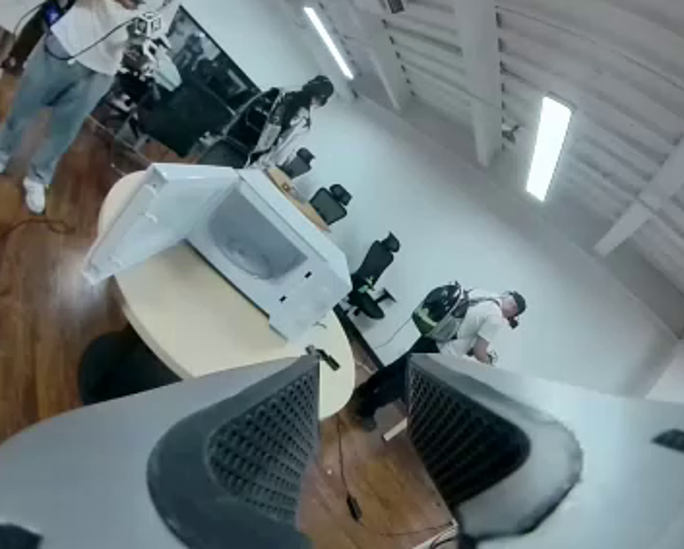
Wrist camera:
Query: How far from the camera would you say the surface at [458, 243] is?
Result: 321.9 centimeters
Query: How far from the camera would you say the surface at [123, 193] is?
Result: 68.2 centimeters
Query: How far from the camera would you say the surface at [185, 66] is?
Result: 302.9 centimeters
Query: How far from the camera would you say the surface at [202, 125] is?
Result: 209.0 centimeters
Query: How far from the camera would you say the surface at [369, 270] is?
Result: 339.9 centimeters
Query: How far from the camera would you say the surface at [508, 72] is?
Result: 198.0 centimeters
